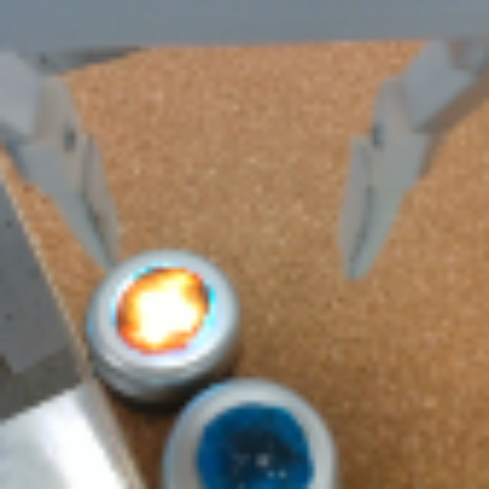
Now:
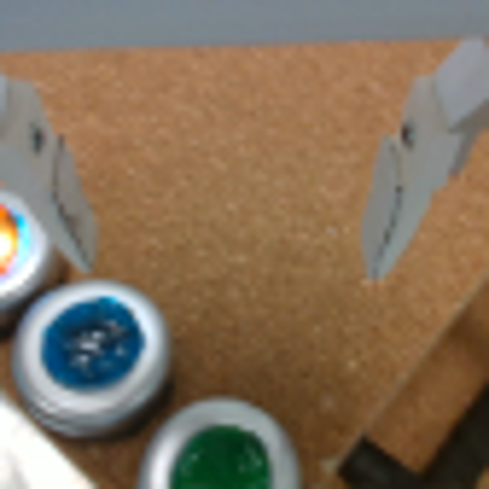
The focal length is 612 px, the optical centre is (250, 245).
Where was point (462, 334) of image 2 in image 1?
out of view
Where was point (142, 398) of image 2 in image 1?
out of view
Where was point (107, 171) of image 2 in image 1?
[303, 264]
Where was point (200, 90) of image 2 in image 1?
[419, 203]
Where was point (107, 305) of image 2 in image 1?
[280, 417]
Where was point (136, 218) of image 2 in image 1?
[322, 322]
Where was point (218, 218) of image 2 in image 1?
[412, 347]
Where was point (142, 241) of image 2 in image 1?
[322, 349]
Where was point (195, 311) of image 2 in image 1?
[364, 449]
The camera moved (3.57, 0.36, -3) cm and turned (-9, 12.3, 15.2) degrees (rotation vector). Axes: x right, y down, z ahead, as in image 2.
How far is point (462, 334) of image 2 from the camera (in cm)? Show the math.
Same point in image 1: out of view, so can't triangulate
Depth by eye ≈ 56.7 cm
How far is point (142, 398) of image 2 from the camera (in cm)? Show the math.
Same point in image 1: out of view, so can't triangulate
Depth by eye ≈ 26.6 cm
